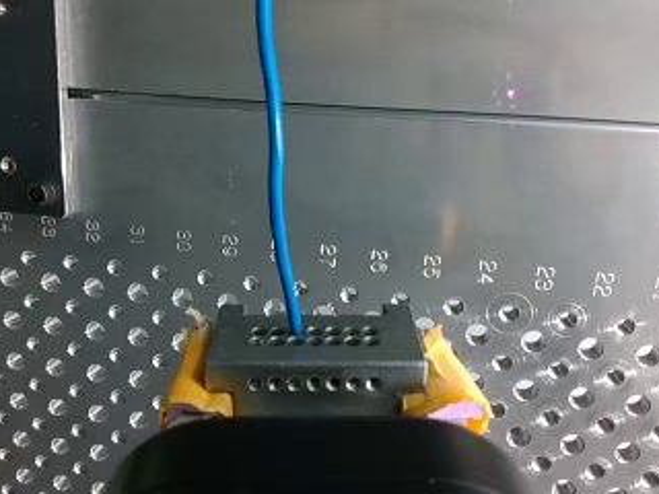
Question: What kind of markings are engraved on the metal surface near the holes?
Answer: Numbers

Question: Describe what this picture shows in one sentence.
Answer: A blue cable runs to a dark grey block with small holes, held with orange-yellow material at its sides, above a metal surface with rows of holes and engraved numbers.

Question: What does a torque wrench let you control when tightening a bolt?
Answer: How much torque is applied

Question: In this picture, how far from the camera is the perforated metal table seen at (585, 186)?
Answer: Around 22.0 centimetres.

